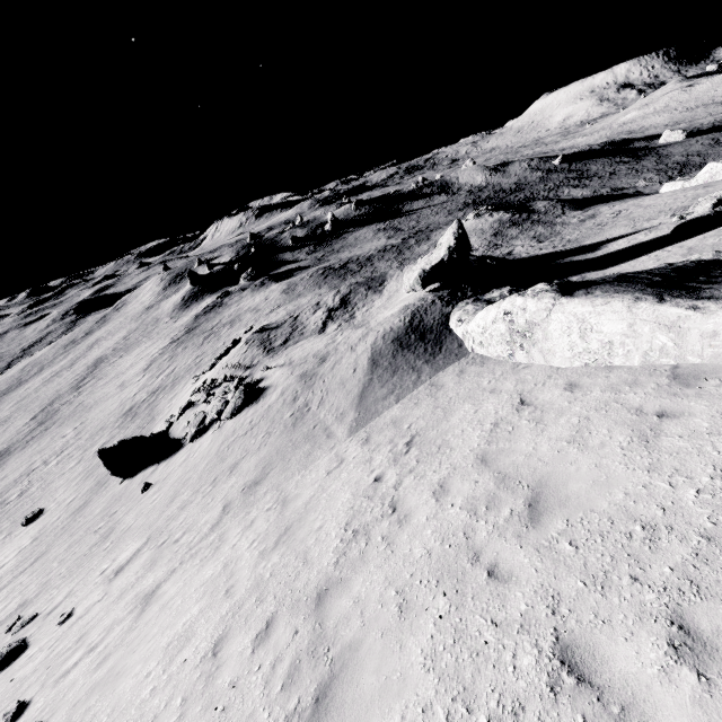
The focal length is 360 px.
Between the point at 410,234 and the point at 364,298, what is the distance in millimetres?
40349

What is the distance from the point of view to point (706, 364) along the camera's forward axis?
23.1 ft

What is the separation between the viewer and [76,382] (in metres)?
56.3

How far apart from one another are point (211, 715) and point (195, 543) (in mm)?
6364

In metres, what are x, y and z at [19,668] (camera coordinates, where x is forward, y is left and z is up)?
(9.97, 9.42, -8.49)

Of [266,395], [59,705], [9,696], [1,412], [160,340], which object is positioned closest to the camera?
[59,705]

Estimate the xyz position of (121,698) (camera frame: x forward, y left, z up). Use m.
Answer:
(6.74, 4.47, -6.31)

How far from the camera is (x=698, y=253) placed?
44.7 ft

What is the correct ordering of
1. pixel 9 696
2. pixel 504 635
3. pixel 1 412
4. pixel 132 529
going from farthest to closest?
pixel 1 412
pixel 132 529
pixel 9 696
pixel 504 635

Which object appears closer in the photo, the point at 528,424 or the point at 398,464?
the point at 528,424

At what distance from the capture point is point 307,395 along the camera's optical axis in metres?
16.2

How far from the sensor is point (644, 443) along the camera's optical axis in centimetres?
591

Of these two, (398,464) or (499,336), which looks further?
(499,336)

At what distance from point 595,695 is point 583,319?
802cm

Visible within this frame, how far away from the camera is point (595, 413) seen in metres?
7.25

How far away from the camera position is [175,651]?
23.3 feet

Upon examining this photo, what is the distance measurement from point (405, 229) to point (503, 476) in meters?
71.8

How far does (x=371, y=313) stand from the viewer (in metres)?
24.4

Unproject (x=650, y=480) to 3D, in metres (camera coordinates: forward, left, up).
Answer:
(5.23, -4.20, -1.73)

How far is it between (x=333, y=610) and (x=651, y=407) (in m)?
6.69

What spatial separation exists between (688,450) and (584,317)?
4.67 m

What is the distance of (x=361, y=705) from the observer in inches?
175

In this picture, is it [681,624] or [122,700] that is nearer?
[681,624]
